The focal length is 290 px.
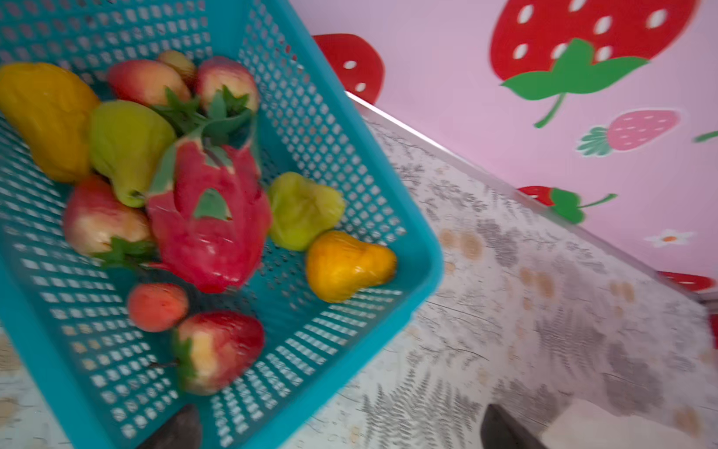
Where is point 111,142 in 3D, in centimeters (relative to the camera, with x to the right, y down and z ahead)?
(-19.2, -5.9, 22.2)

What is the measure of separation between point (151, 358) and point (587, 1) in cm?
49.5

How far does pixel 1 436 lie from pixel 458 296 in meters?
0.438

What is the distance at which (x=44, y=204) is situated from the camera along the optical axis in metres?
0.210

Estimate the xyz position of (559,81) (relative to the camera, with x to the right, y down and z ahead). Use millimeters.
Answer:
(237, -157, 379)

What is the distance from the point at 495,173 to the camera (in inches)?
20.31

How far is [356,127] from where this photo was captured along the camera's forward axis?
0.267 metres

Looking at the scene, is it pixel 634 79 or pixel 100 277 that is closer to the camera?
pixel 100 277

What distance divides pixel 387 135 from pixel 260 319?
0.284m

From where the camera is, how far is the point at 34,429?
18.8 cm

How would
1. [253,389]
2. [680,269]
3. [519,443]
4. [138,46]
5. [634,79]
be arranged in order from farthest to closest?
[680,269] → [634,79] → [138,46] → [253,389] → [519,443]

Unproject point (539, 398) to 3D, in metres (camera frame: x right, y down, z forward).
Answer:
(0.242, 0.219, 0.390)

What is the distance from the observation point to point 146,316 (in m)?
0.212

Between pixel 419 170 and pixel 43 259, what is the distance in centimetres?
39.3

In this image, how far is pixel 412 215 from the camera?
0.861ft

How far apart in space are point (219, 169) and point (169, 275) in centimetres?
11.1

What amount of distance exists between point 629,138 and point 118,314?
23.83 inches

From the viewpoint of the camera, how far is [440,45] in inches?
14.68

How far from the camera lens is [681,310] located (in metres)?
0.604

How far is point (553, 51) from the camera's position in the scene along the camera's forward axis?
0.354 m

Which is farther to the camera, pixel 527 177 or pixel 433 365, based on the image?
pixel 527 177

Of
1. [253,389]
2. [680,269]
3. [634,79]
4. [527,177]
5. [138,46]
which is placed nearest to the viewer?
[253,389]

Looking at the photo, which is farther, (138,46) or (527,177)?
(527,177)
